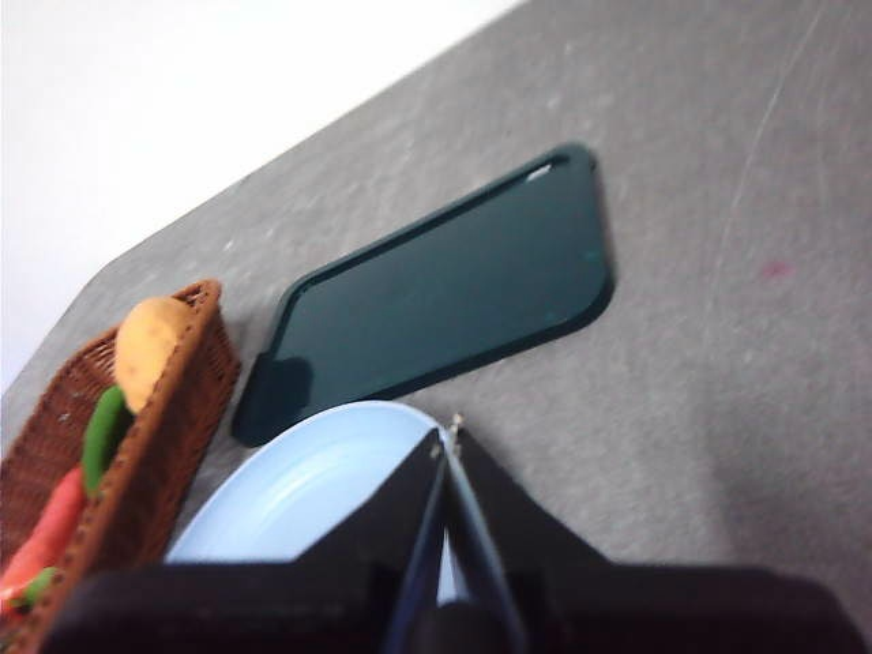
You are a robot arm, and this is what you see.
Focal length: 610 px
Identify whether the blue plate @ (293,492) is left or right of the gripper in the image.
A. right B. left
B.
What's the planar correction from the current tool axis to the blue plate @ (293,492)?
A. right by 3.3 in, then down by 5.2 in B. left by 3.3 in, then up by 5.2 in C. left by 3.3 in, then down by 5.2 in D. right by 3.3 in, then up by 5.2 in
C.
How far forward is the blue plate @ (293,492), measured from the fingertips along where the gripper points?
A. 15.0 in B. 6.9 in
B.
